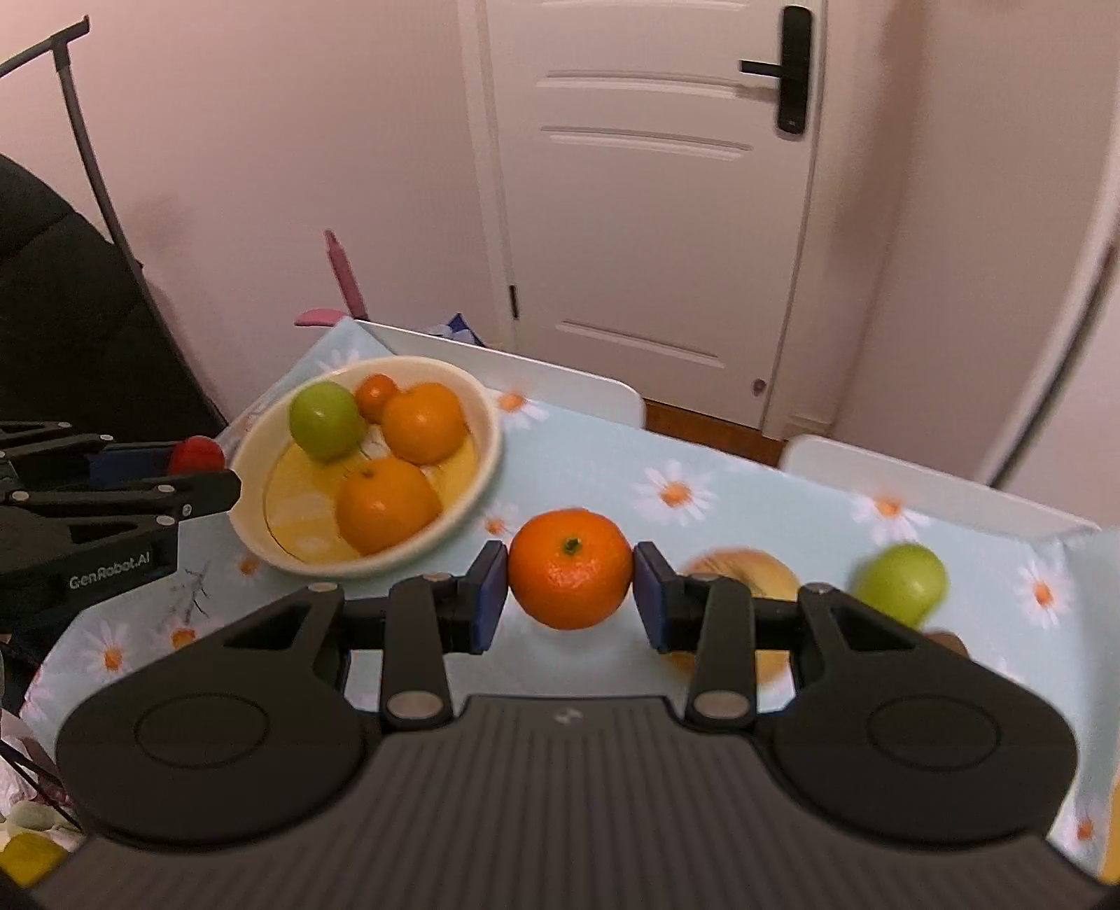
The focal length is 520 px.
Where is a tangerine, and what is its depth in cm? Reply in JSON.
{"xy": [569, 569], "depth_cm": 13.2}
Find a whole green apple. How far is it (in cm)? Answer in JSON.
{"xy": [900, 585], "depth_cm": 22.8}
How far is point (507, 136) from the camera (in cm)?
116.6
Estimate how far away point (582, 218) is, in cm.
124.3
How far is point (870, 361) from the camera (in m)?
0.967
